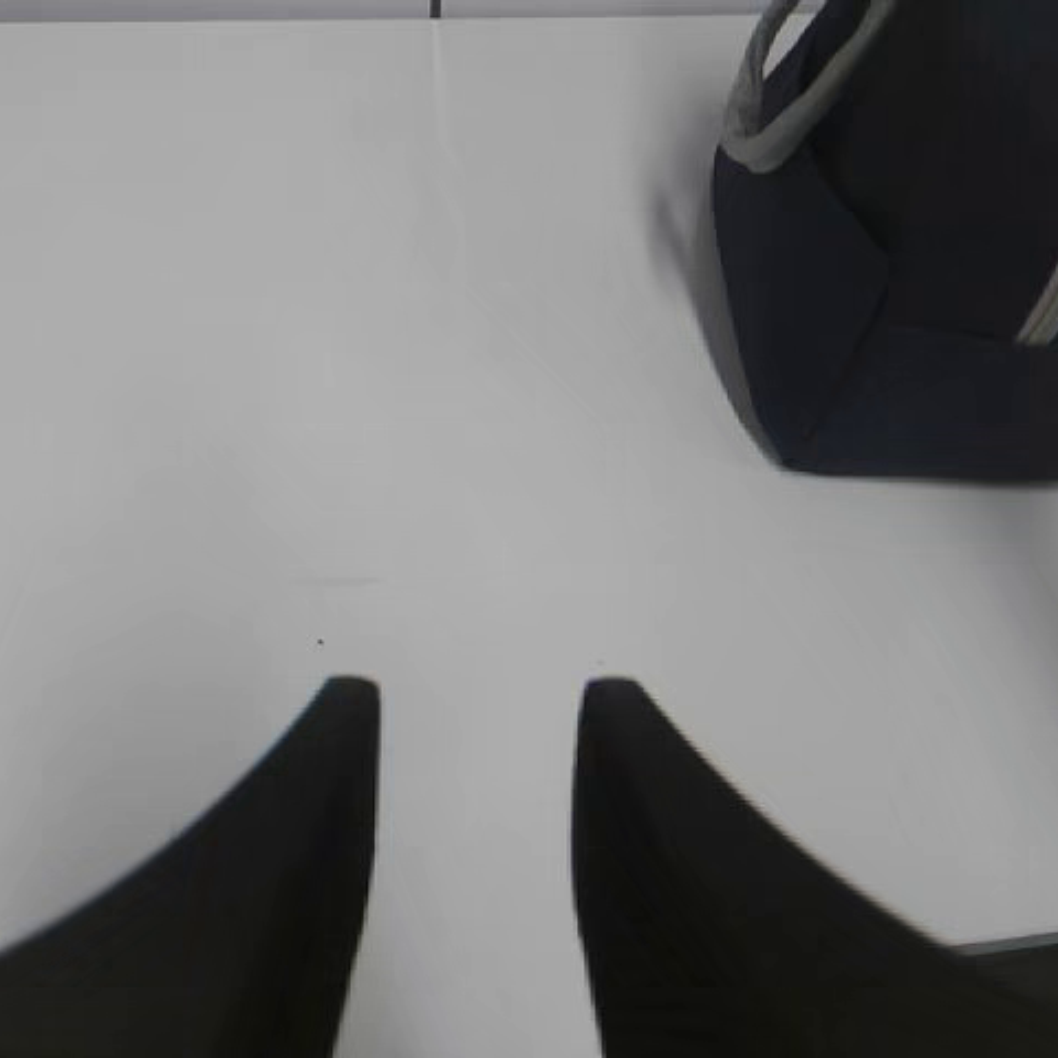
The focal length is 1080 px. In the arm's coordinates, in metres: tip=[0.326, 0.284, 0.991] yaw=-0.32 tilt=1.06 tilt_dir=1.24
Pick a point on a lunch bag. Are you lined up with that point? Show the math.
Lunch bag: at (929, 245)
Where the gripper would land if lowered vertically: below the picture
Gap right in the picture ≈ 0.165 m
Gap up in the picture ≈ 0.268 m
Picture right, in the arm's axes = (cos(yaw), sin(yaw)) = (cos(-0.32), sin(-0.32)) = (0.949, -0.315)
Picture up, in the arm's axes = (-sin(yaw), cos(yaw)) = (0.315, 0.949)
Move = gap right · picture right + gap up · picture up = 0.165 · (0.949, -0.315) + 0.268 · (0.315, 0.949) = (0.241, 0.202) m
Target = tip + move = (0.326, 0.284) + (0.241, 0.202) = (0.567, 0.486) m
Length of the move = √(0.241² + 0.202²) = 0.314 m
Lined up (within 0.02 m)? 0.314 ≥ 0.02, so no
